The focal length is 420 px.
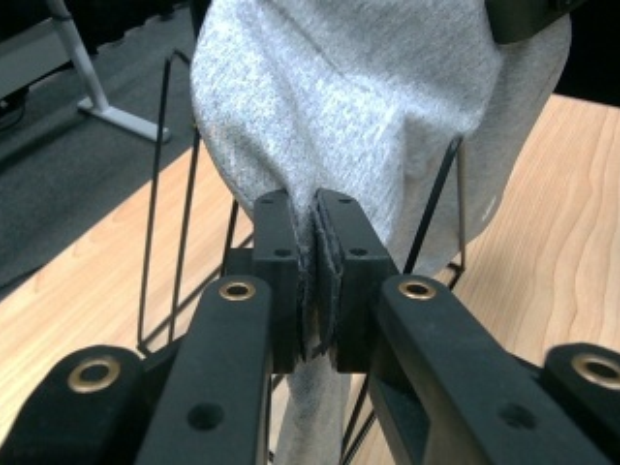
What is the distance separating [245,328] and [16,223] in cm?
152.7

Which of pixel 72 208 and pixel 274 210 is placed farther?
pixel 72 208

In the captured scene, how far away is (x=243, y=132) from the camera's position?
11.8 cm

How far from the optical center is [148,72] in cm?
190.6

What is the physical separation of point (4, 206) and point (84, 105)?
0.555 metres

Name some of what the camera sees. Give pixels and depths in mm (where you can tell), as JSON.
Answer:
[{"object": "wire stand", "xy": [185, 221]}, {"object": "grey cloth", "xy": [367, 107], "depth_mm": 159}]

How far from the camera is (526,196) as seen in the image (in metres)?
0.387

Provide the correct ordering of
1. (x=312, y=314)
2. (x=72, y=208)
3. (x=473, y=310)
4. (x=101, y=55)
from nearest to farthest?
1. (x=312, y=314)
2. (x=473, y=310)
3. (x=72, y=208)
4. (x=101, y=55)

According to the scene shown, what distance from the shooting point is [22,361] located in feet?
0.938

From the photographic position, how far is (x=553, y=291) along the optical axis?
322 mm

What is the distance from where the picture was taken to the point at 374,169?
148 mm

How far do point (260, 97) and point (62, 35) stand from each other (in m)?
1.698

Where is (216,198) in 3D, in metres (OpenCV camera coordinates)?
(-0.091, -0.032, 0.397)

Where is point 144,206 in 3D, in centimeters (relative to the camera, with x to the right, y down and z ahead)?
(-16.0, -2.5, 39.2)

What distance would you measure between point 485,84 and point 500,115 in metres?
0.024

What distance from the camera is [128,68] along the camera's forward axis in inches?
76.09

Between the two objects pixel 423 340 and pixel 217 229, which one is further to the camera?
pixel 217 229

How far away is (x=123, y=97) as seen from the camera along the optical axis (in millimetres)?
1764
